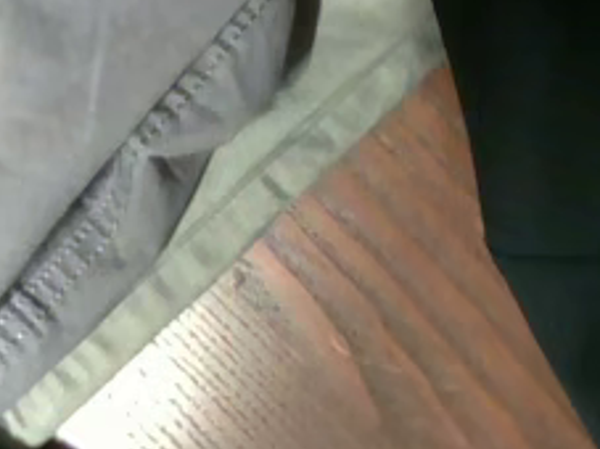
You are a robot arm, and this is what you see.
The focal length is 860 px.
In the real scene, point (492, 202) and point (175, 38) are separated by 10 cm, point to point.
Comparing how far point (432, 312) and point (175, 38) are from the camera, the nearer is point (175, 38).
From the viewpoint of this photo, point (463, 209) is 25 cm away.
The distance separating point (294, 85) and point (455, 199) is roughly 6 cm.
